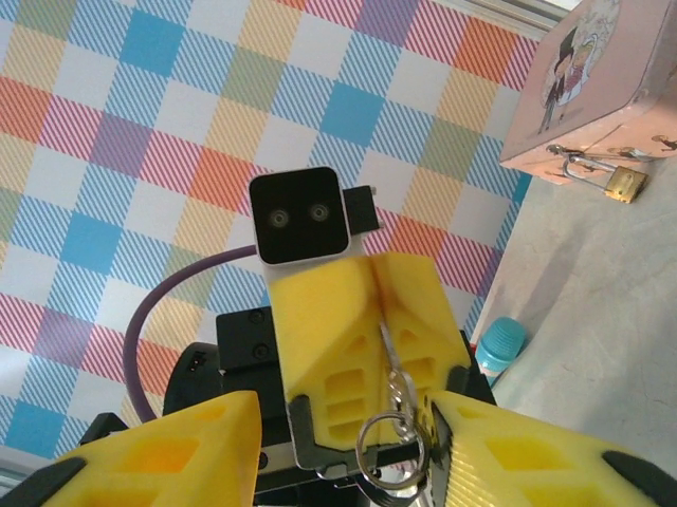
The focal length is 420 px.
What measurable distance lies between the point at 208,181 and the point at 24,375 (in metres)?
0.48

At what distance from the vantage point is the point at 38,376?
0.73 m

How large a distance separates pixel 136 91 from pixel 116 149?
0.10 metres

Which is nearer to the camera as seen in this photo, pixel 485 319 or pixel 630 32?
pixel 630 32

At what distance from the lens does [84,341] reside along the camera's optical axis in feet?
2.37

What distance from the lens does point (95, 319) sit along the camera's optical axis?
71.9cm

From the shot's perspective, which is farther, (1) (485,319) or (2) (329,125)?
(2) (329,125)

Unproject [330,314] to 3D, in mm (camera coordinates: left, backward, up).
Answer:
(1, -100, -14)

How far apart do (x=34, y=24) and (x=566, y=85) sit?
0.80 m

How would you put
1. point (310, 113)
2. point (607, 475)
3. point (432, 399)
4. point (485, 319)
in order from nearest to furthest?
point (607, 475), point (432, 399), point (485, 319), point (310, 113)

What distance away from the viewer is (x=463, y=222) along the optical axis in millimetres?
711

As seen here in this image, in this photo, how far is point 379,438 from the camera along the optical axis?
0.12 metres

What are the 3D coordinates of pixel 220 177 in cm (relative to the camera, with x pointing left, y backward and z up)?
(19.1, -70.0, 13.0)

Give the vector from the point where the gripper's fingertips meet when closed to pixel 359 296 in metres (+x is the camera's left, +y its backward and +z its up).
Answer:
(-0.004, -0.002, 0.026)

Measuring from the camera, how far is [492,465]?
62 mm

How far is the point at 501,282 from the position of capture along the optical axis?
2.007 feet

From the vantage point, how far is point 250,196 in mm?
184

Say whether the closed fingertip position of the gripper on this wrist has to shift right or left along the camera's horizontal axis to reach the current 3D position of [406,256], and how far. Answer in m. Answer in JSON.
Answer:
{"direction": "right", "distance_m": 0.017}

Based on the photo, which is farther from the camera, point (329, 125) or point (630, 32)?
point (329, 125)

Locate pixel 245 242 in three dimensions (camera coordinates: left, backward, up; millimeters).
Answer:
(149, -710, 22)

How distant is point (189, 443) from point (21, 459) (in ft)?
3.04

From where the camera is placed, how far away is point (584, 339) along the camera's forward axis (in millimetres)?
403

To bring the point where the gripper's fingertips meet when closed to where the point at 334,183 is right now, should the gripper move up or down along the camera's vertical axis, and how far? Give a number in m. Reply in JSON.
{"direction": "up", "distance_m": 0.068}

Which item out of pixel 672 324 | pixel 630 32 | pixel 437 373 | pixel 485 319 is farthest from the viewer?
pixel 485 319

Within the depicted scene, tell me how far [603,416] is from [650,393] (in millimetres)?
49

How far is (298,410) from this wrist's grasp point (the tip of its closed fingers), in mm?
18

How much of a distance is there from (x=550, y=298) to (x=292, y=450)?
422 mm
